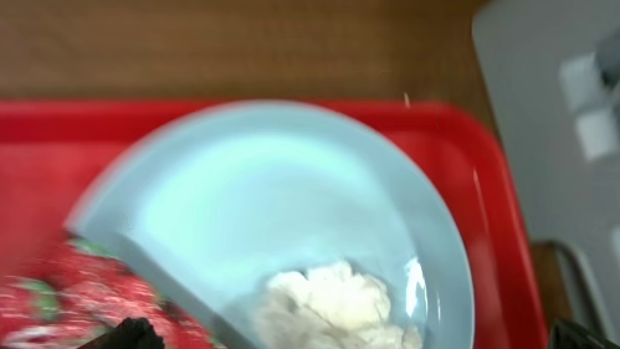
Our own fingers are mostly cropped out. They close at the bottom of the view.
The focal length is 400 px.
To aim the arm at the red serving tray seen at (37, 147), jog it 0.134 m left and 0.017 m up.
